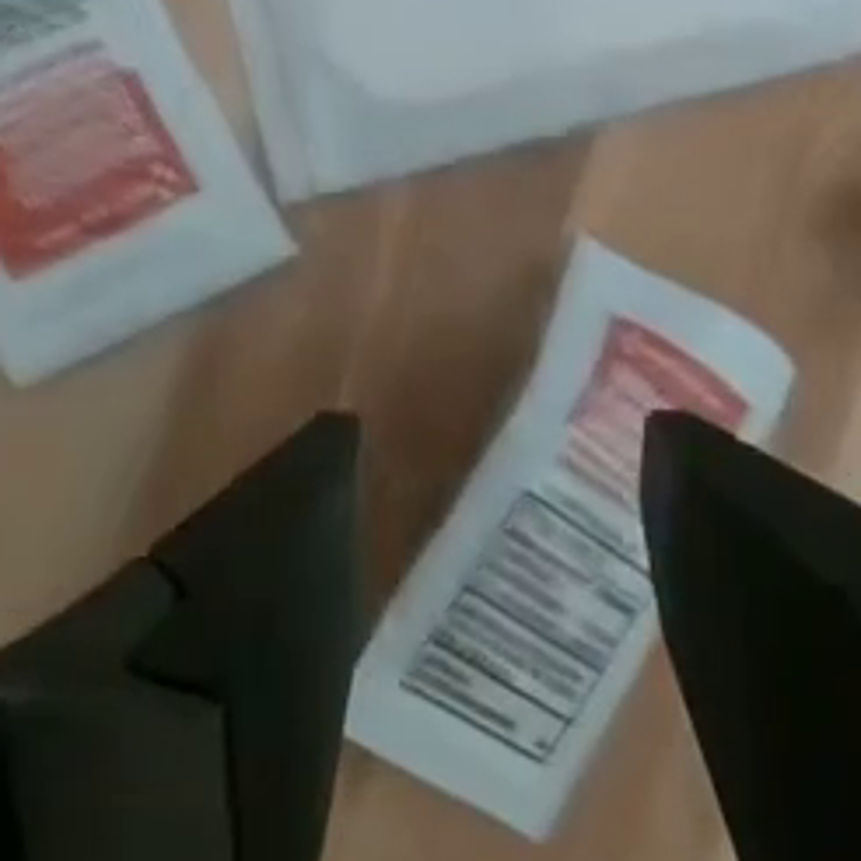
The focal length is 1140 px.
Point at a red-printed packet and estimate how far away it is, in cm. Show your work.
Pixel: (558, 551)
Edges: (439, 788), (696, 295)
Apparent size = sqrt((696 - 439)^2 + (788 - 295)^2) = 556 px
Physical size ≈ 6.3 cm
Distance from the camera = focal length * physical size / apparent size = 1140 * 6.3 / 556 = 12.9 cm
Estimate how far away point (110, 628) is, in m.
0.064
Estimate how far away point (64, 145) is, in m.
0.118
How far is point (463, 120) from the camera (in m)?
0.129
